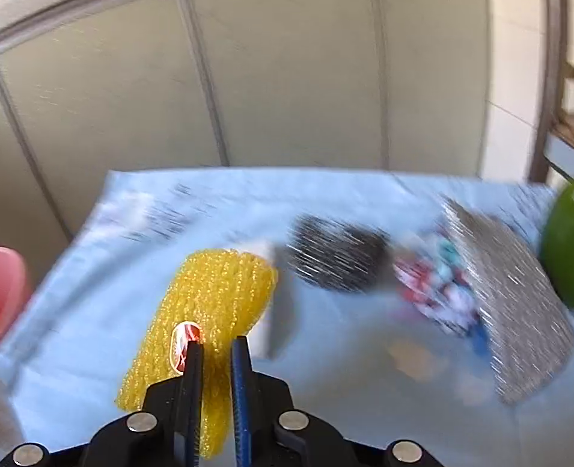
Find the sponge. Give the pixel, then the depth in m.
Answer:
(208,304), 0.133 m

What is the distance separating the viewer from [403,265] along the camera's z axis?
238mm

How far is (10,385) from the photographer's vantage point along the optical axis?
0.197 meters

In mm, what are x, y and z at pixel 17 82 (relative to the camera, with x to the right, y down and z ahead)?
(-502, -310, 535)

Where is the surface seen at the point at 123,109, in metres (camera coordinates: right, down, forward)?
(-0.313, -0.252, 0.653)

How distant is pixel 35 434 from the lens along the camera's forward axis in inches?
6.72

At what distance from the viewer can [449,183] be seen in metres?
0.325

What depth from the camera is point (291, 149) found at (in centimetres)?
82.9

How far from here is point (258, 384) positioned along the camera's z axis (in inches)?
3.68

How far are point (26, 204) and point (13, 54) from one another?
344mm

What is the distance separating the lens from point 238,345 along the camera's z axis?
11.0cm

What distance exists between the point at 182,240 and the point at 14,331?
0.167 meters

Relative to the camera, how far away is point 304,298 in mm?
256

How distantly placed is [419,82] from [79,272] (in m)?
0.851

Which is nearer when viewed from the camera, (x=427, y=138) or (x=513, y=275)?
(x=513, y=275)

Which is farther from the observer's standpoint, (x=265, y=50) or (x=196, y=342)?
(x=265, y=50)

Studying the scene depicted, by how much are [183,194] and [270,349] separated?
0.199 metres

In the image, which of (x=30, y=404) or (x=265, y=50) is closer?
(x=30, y=404)
